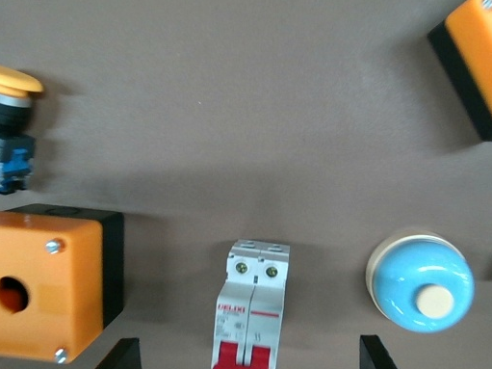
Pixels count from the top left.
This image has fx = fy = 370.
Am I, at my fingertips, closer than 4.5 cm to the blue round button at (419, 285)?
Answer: no
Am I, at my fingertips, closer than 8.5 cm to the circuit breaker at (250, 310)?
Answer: yes
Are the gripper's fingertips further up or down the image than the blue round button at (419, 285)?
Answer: down
